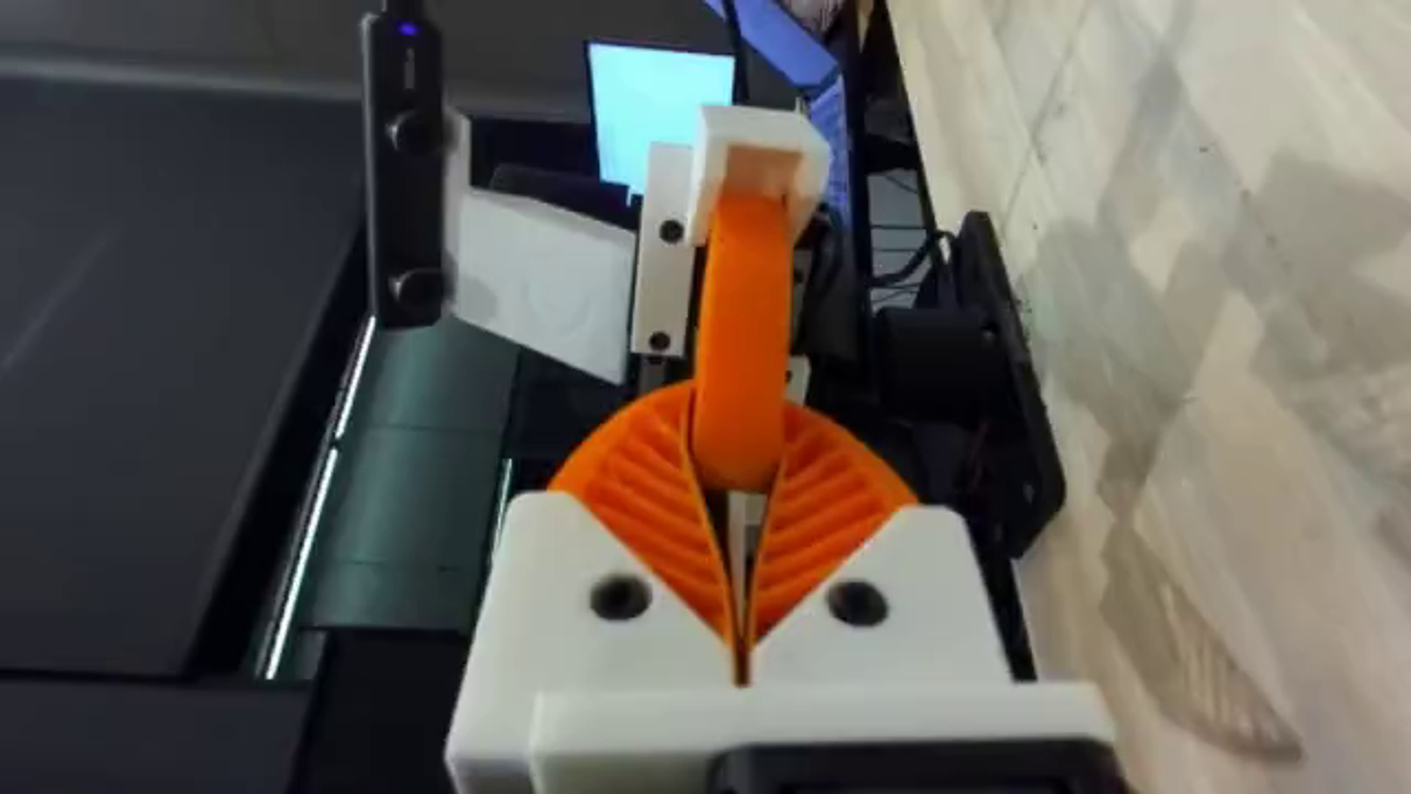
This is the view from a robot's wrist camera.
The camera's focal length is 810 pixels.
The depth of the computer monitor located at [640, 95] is 196.5 cm.
